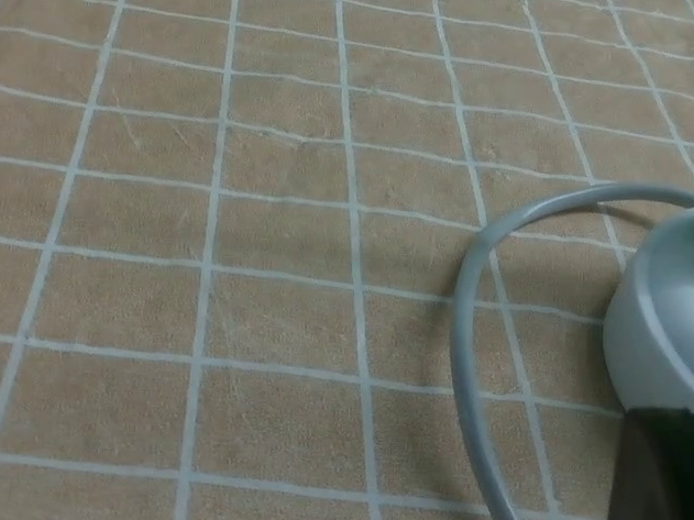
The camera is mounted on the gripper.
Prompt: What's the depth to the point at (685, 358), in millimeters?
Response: approximately 283 mm

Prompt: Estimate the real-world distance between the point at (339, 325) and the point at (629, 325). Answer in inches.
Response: approximately 3.5 in

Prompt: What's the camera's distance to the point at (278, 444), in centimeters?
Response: approximately 27.1 cm

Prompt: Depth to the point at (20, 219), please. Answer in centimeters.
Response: approximately 32.3 cm

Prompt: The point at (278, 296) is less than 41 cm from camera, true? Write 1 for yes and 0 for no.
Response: 1

